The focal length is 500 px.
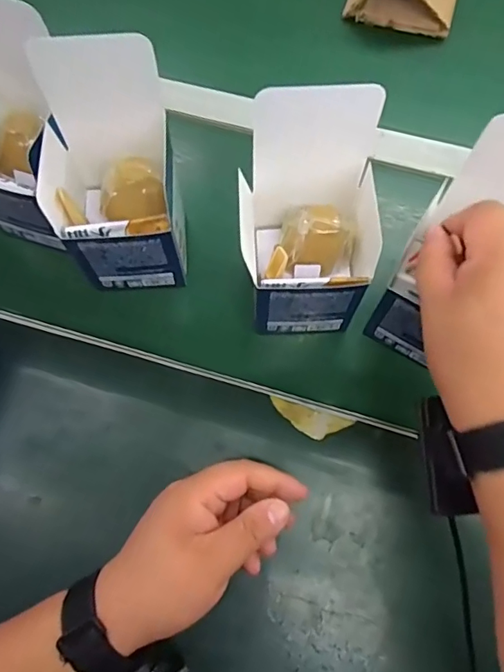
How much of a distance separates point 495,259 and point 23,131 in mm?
372

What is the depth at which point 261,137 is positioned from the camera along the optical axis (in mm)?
329

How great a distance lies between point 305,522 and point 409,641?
0.349 feet

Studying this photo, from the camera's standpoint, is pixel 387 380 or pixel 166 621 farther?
pixel 387 380

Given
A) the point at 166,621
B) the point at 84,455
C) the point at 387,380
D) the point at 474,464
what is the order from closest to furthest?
the point at 474,464 → the point at 166,621 → the point at 84,455 → the point at 387,380

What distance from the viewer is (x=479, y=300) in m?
0.246

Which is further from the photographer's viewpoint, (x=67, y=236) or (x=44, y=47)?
(x=67, y=236)

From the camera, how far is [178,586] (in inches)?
11.51

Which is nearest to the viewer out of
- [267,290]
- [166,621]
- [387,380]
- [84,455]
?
[166,621]

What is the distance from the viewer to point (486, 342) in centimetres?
24.5

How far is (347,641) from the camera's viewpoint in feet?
1.160

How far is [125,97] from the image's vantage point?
0.343 m

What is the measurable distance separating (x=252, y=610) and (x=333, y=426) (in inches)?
5.84

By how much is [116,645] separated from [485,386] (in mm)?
252

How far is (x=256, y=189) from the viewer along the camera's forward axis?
1.218 ft

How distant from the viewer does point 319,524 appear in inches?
15.04

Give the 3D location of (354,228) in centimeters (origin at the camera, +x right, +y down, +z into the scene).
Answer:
(8.0, -8.4, 38.5)

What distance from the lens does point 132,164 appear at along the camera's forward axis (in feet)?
1.249

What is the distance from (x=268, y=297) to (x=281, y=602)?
223 mm

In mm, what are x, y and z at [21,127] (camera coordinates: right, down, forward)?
(-189, -171, 406)

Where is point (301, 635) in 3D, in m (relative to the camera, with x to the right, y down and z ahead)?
(0.035, 0.214, 0.354)

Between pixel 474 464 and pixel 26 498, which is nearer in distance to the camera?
pixel 474 464

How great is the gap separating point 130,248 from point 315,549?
0.269 metres
